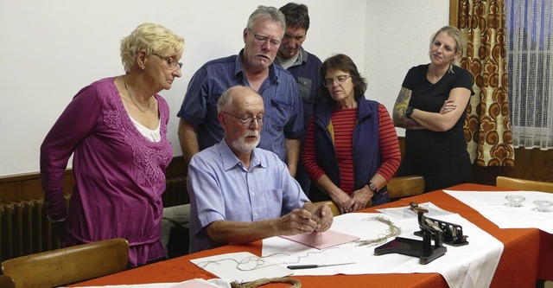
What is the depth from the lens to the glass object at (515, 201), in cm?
264.5
